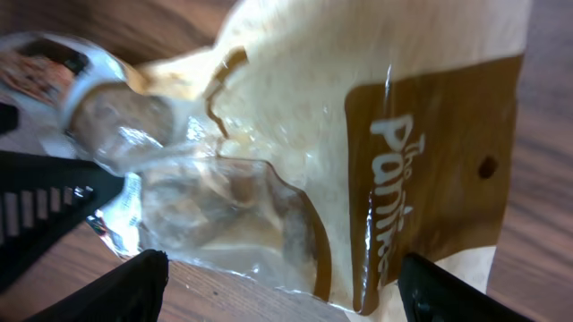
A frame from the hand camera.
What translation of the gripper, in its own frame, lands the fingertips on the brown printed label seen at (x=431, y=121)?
Right: 51 millimeters, up: 41 millimeters and forward: 26 millimeters.
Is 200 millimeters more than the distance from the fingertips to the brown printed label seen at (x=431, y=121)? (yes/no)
Yes.
